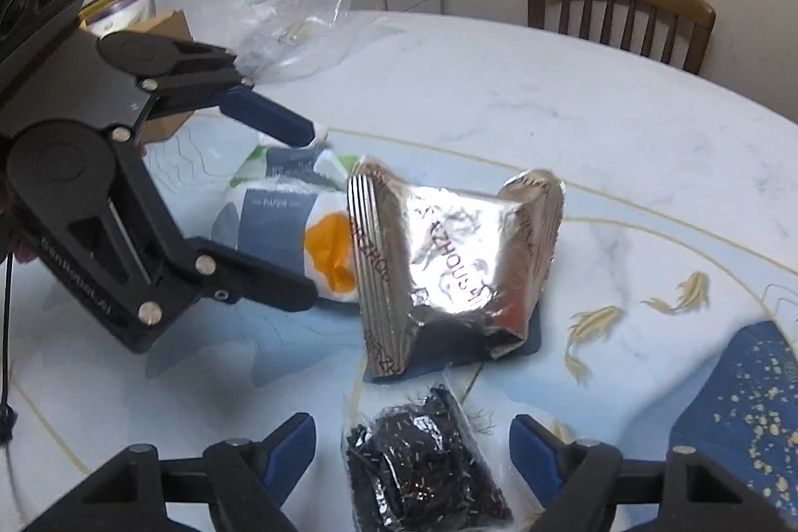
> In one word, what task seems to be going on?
Grasping
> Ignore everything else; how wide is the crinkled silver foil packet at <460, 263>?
Maybe 8.3 centimetres.
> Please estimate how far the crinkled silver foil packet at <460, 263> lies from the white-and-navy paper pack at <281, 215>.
About 9.1 centimetres, straight-line.
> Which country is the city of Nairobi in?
Nairobi is in Kenya.
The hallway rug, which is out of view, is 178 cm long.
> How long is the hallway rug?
The hallway rug is 178 cm long.
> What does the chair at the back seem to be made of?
Wood
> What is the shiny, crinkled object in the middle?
A sealed foil packet
